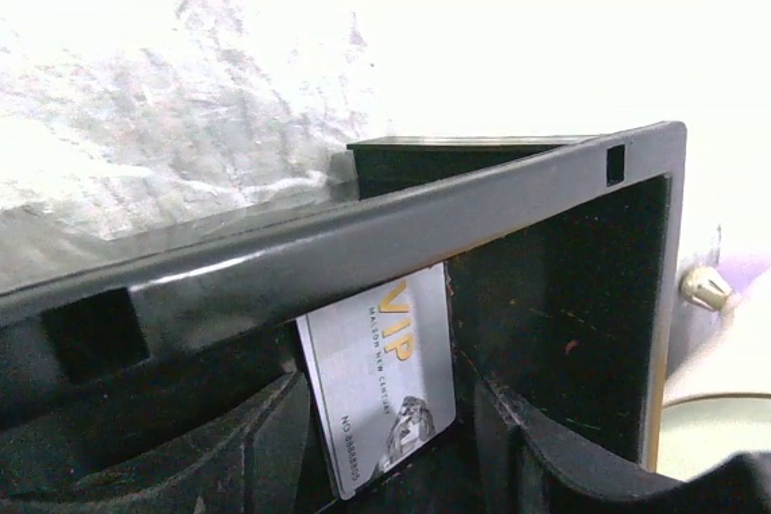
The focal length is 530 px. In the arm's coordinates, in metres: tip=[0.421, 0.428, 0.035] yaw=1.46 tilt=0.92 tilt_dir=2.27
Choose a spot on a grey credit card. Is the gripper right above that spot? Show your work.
Grey credit card: pixel (378, 347)
Spot straight below the gripper: (364, 365)
Error right in the image ≈ 0.006 m
Error up in the image ≈ 0.005 m
Image right, in the arm's axes = (cos(yaw), sin(yaw)) = (cos(1.46), sin(1.46)) = (0.111, 0.994)
Image up, in the arm's axes = (-sin(yaw), cos(yaw)) = (-0.994, 0.111)
Move = error right × image right + error up × image up = 0.006 × (0.111, 0.994) + 0.005 × (-0.994, 0.111) = (-0.004, 0.007) m
Goal = tip + move = (0.421, 0.428) + (-0.004, 0.007) = (0.417, 0.435) m
Distance to move = √((-0.004)² + 0.007²) = 0.008 m
Lined up (within 0.02 m)? 0.008 < 0.02, so yes
